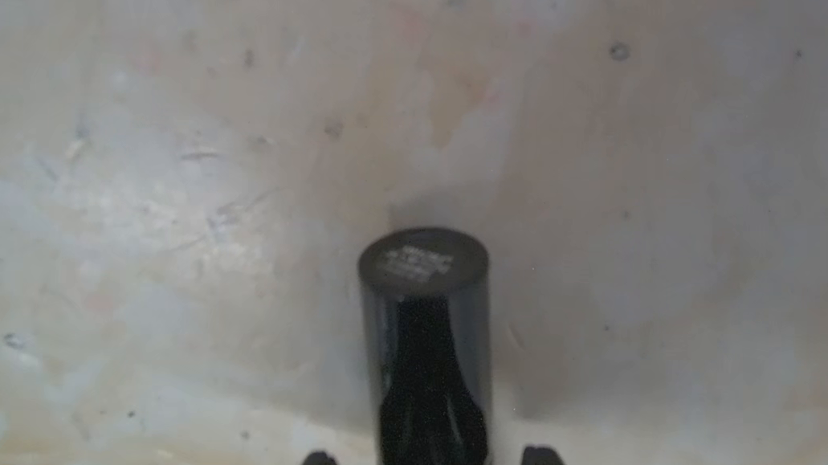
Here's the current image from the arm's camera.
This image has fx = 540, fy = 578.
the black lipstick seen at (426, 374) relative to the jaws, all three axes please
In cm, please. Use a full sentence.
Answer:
The displacement from the fingertips to the black lipstick seen at (426, 374) in the end-effector frame is 0.1 centimeters to the left, 2.6 centimeters up and 0.6 centimeters back.
